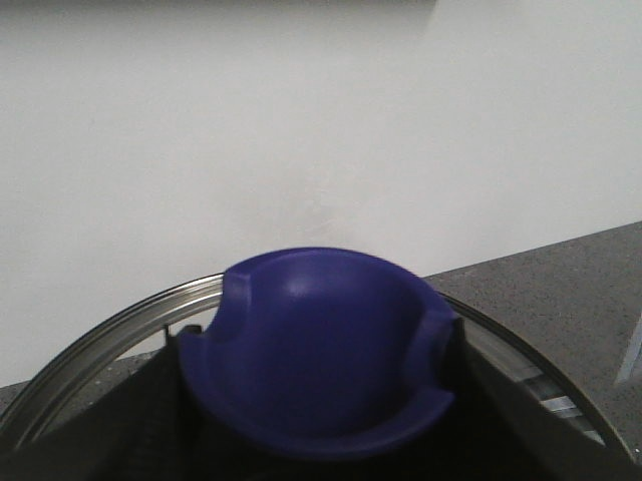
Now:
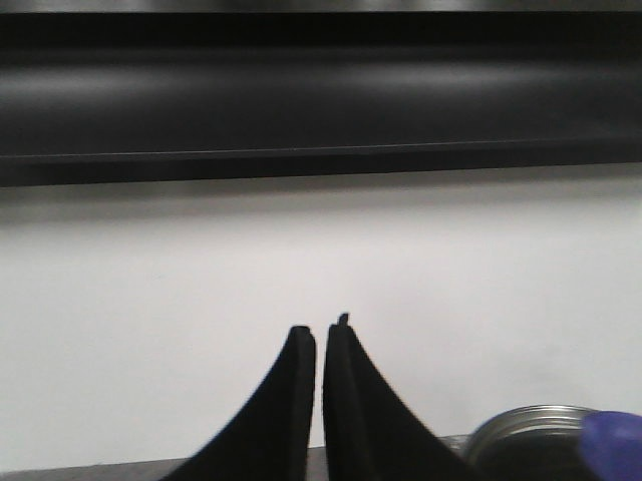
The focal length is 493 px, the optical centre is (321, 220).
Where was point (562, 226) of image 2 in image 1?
[333, 45]
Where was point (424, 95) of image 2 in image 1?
out of view
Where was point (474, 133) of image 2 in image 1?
out of view
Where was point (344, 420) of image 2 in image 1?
on the gripper
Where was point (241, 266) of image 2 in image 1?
out of view
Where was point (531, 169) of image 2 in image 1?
out of view
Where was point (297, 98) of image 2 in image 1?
out of view
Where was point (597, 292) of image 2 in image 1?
[381, 135]
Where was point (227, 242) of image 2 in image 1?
out of view
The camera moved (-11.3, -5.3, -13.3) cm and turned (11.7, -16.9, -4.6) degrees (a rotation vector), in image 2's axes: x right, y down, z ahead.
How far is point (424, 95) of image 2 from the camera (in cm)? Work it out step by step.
Same point in image 1: out of view, so can't triangulate
Estimated depth ~ 38.7 cm
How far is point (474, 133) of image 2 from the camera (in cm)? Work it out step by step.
Same point in image 1: out of view, so can't triangulate
Estimated depth ~ 38.6 cm
